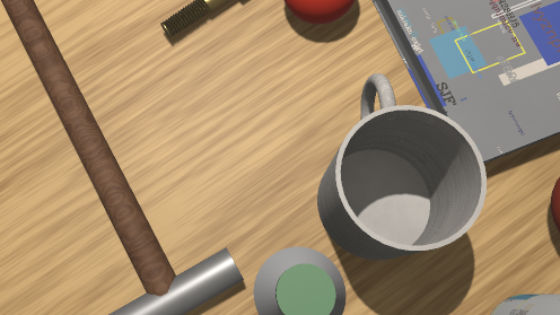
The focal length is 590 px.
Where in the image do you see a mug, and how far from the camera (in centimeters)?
[401,180], 46.7 centimeters

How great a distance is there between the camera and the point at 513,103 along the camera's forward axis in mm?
458

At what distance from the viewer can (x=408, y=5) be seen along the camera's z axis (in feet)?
1.55

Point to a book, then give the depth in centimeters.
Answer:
(557, 19), 47.5 centimeters

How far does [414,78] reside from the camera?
48.9cm

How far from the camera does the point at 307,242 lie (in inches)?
18.03

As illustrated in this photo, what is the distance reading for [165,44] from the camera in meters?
0.49

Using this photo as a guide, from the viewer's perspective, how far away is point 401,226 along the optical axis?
46.0cm

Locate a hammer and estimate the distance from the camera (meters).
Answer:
(113, 192), 0.434 meters

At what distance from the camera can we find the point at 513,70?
46.4 cm

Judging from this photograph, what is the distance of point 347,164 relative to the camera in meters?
0.47
